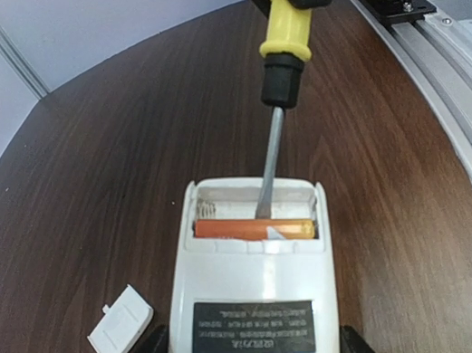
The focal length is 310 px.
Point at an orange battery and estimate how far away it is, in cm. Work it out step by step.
Pixel: (252, 228)
Edges: (194, 230), (314, 230)
Size in pixels = 314 - 194 = 120 px
Physical size ~ 4.3 cm
Depth = focal length * physical size / size in pixels = 310 * 4.3 / 120 = 11.1 cm
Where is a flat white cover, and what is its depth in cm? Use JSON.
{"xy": [120, 325], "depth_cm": 16.4}
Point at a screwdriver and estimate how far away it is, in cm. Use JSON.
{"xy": [287, 32], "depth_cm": 9.8}
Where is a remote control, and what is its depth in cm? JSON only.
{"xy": [256, 294], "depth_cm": 9.0}
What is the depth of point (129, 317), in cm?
16.6
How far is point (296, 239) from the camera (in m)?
0.103
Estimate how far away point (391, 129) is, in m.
0.188
